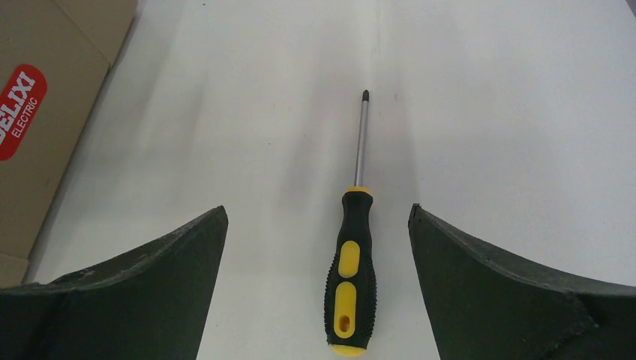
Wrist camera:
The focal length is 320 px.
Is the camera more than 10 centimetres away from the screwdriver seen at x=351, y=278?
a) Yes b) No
a
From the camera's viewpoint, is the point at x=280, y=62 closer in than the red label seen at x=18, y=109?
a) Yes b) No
b
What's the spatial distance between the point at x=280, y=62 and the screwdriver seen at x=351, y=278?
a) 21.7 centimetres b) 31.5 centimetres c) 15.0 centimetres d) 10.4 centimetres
a
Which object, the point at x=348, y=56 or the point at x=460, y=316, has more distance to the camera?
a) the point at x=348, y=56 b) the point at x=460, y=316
a
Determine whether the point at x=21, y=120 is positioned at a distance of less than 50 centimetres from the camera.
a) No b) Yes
b
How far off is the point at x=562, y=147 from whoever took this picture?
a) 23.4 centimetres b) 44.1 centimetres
a
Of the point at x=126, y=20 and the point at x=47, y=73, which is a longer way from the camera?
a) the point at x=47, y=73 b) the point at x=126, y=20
b
